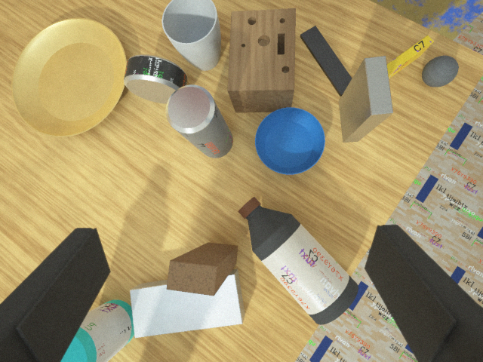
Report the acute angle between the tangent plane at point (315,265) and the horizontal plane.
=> around 23 deg
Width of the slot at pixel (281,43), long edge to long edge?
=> around 0.9 centimeters
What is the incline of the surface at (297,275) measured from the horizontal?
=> around 17 deg
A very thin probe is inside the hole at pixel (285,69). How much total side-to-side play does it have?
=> around 0.9 centimeters
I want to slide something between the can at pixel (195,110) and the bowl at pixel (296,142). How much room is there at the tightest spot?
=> around 3.5 centimeters
